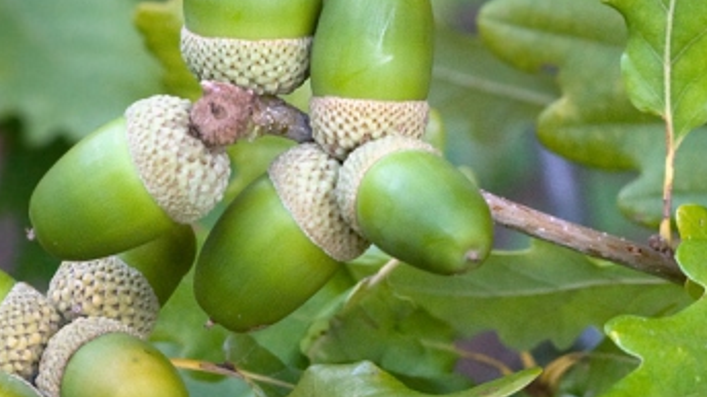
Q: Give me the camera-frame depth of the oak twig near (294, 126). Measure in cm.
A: 27.8
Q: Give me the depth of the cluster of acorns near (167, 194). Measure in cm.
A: 26.5
